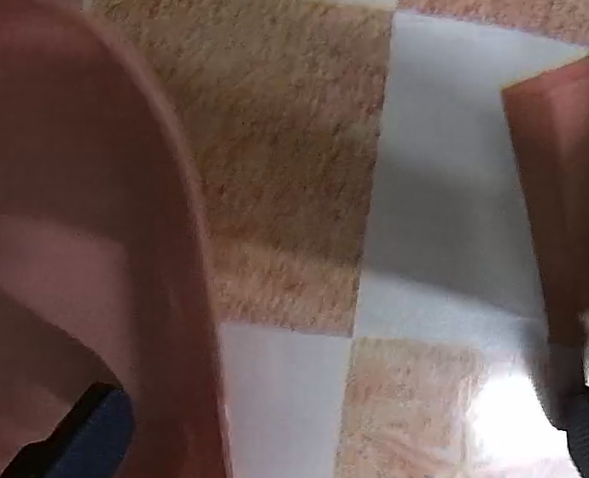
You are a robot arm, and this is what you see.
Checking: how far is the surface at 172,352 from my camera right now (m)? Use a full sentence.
Measured from the camera, the surface at 172,352 is 0.12 meters away.
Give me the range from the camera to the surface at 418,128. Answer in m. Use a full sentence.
The distance between the lens and the surface at 418,128 is 0.10 meters.
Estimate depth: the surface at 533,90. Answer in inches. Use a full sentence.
From the lens, the surface at 533,90 is about 4 inches away.
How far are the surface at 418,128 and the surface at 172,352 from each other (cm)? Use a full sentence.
Measured point to point, the surface at 418,128 and the surface at 172,352 are 7 centimeters apart.
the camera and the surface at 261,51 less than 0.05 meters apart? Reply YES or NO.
NO
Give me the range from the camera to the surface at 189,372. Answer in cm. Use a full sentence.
The estimated depth of the surface at 189,372 from the camera is 12 centimeters.
